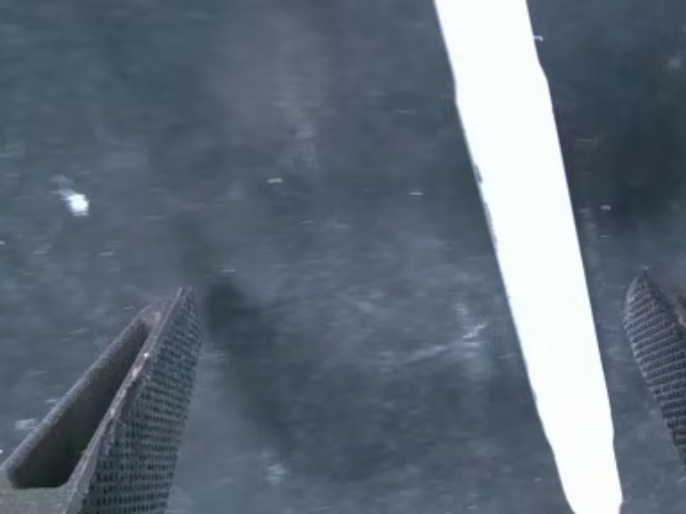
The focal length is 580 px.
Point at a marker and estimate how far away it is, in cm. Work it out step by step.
Location: (531, 250)
Edge pixels: (500, 265), (582, 248)
Size in the image = √((582 - 500)² + (265 - 248)²) = 84 px
Physical size ≈ 2.0 cm
Distance from the camera = focal length · physical size / size in the image = 580 · 2.0 / 84 = 13.8 cm
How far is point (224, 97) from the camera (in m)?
0.116
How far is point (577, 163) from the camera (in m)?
0.129
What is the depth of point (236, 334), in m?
0.138
